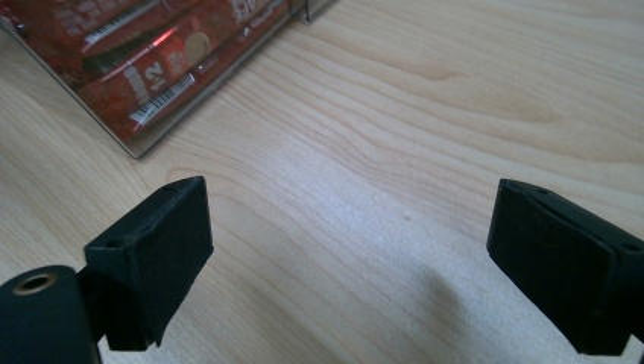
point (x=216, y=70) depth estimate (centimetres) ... 15.8
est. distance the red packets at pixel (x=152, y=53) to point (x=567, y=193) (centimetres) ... 17.3
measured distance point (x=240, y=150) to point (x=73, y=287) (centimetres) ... 9.7
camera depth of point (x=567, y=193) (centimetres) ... 13.3
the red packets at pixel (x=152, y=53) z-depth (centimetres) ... 12.5
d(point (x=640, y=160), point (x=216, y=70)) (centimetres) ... 19.3
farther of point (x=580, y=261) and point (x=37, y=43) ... point (x=37, y=43)
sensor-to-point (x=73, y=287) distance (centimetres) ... 5.5
